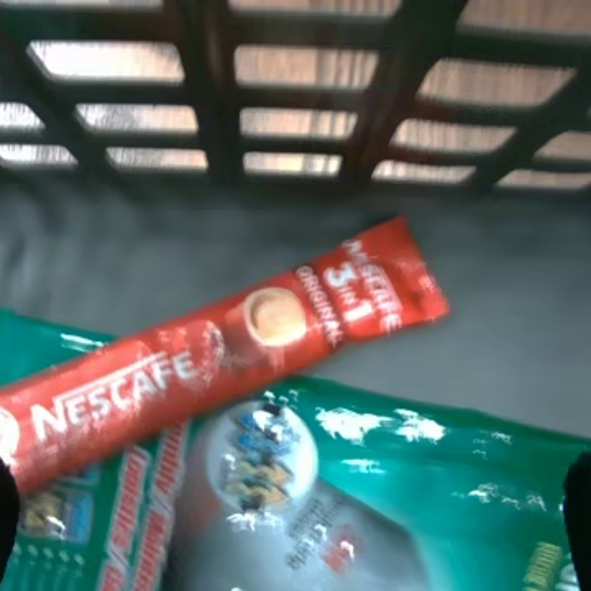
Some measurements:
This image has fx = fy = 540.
gripper right or left of the red sachet? Answer: right
Is the green packet currently to the right of your hand? Answer: yep
